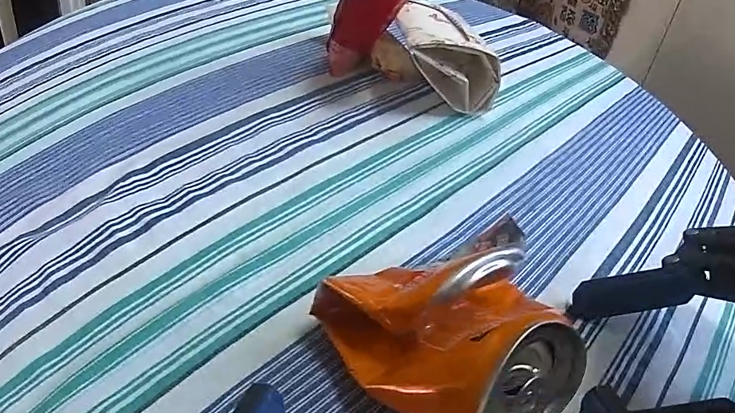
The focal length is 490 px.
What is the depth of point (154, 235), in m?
0.198
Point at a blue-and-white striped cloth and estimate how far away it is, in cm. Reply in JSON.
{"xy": [100, 239], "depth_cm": 18.8}
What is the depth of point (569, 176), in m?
0.288
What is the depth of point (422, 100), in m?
0.313
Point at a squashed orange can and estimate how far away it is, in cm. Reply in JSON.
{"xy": [476, 361], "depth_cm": 13.8}
